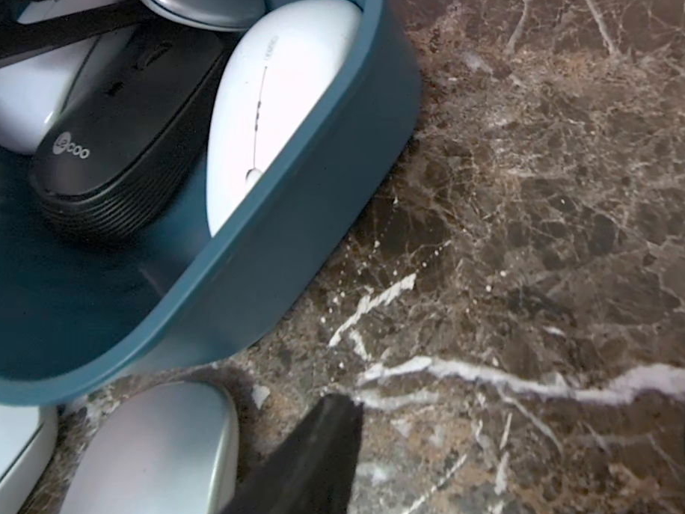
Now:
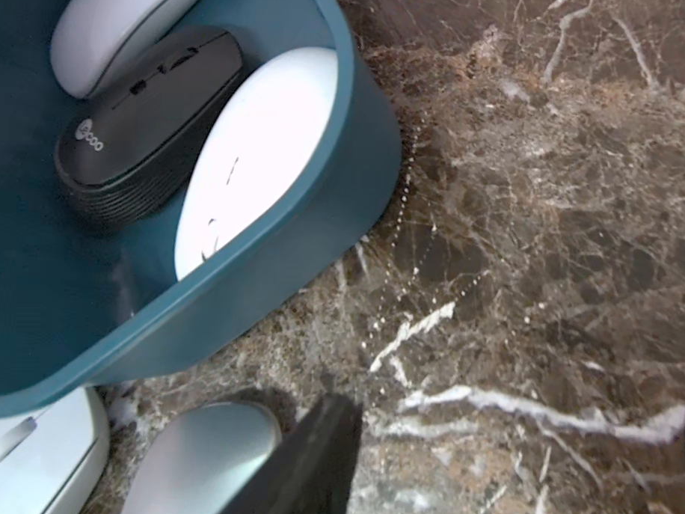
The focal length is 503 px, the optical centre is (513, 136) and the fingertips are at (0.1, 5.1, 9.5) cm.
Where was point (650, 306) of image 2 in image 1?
[611, 270]
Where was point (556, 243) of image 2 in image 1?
[518, 211]
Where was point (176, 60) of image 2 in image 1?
[151, 57]
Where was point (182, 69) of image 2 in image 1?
[160, 63]
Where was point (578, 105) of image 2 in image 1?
[540, 76]
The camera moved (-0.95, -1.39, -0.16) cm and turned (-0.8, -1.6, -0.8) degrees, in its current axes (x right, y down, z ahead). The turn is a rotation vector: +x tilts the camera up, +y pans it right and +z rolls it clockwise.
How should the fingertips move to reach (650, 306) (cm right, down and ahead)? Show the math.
Same point in image 1: (611, 270)
Lens distortion: small
Corrected for the turn = (611, 270) rotated by (0.8, 1.6, 0.8) degrees = (623, 265)
Disparity in y = 265 − 306 = -41 px
Pixels from centre = 265 − 136 = 129 px
Depth = (focal length × move down − pixels from centre × move ahead) ÷ disparity = (503 × (-1.39) − 129 × (-0.16)) ÷ (-41) = (-699.17 − (-20.64)) ÷ (-41) = -678.53 ÷ (-41) = 16.5 cm
Right of the camera ≈ 4.5 cm
Down from the camera ≈ 5.2 cm
Offset = (right, down, depth) − fingertips = (4.5, 5.2, 16.5) − (0.1, 5.1, 9.5) = (4.4, 0.1, 7.0) cm
Between the fingers? no
